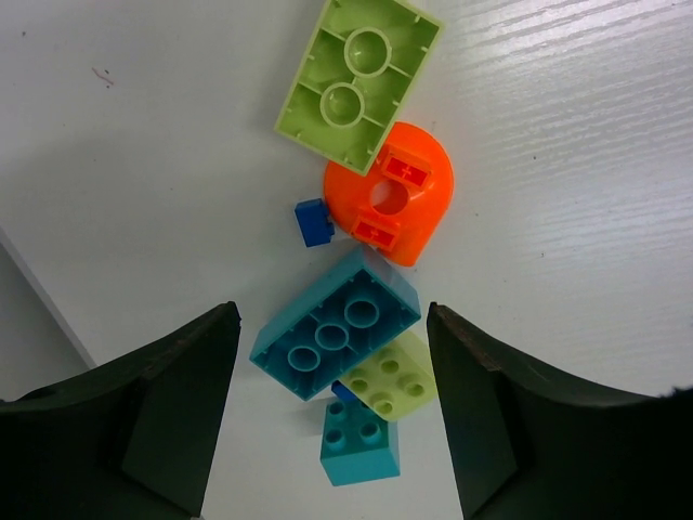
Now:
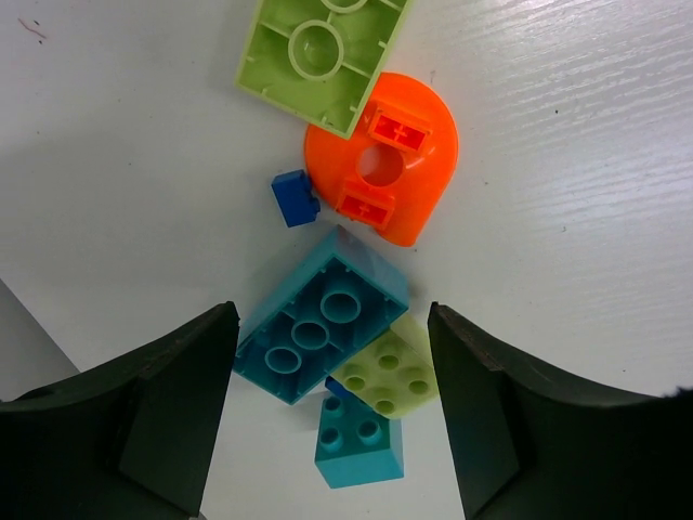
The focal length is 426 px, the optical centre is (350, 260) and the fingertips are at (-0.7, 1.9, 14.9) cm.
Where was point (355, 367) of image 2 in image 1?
[360, 371]
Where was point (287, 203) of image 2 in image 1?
[307, 226]
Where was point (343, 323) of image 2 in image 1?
[362, 328]
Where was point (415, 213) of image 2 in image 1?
[416, 238]
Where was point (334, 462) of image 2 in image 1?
[337, 459]
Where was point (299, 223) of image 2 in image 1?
[316, 244]
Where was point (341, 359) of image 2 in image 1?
[356, 360]
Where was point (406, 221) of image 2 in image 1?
[409, 245]
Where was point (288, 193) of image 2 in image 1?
[309, 217]
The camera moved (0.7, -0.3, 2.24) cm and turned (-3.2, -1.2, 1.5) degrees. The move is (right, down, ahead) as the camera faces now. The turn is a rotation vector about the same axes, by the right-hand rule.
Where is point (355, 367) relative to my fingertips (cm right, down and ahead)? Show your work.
Same point in image 1: (360, 371)
Lens distortion: small
Corrected for the turn = (360, 371) rotated by (3.2, 1.2, -1.5) degrees = (371, 346)
Shift in y = 346 - 367 = -21 px
Pixels from centre = 346 - 260 = 86 px
Depth = (focal length · move down - pixels from centre · move ahead) / shift = (426 · (-0.3) - 86 · 2.24) / (-21) = (-127.8 - 192.64) / (-21) = -320.44 / (-21) = 15.3 cm
Right of the camera = (x - centre x) · depth / focal length = (355 - 350) · 15.3 / 426 = 0.2 cm
Down from the camera = (y - centre y) · depth / focal length = (367 - 260) · 15.3 / 426 = 3.8 cm
From the fingertips = (right, down, depth) - fingertips = (0.2, 3.8, 15.3) - (-0.7, 1.9, 14.9) = (0.9, 1.9, 0.4) cm
If I closed now, would that point be between the fingertips? maybe
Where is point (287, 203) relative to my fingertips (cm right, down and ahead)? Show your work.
Same point in image 1: (307, 226)
Lens distortion: small
Corrected for the turn = (307, 226) rotated by (3.2, 1.2, -1.5) degrees = (315, 203)
Shift in x = 315 - 287 = 28 px
Pixels from centre = 315 - 350 = -35 px
Depth = (focal length · move right - pixels from centre · move ahead) / shift = (426 · 0.7 - (-35) · 2.24) / 28 = (298.2 - (-78.4)) / 28 = 376.6 / 28 = 13.5 cm
Right of the camera = (x - centre x) · depth / focal length = (287 - 350) · 13.5 / 426 = -2.0 cm
Down from the camera = (y - centre y) · depth / focal length = (203 - 260) · 13.5 / 426 = -1.8 cm
From the fingertips = (right, down, depth) - fingertips = (-2.0, -1.8, 13.5) - (-0.7, 1.9, 14.9) = (-1.3, -3.7, -1.4) cm
If I closed now, would that point be between the fingertips? no
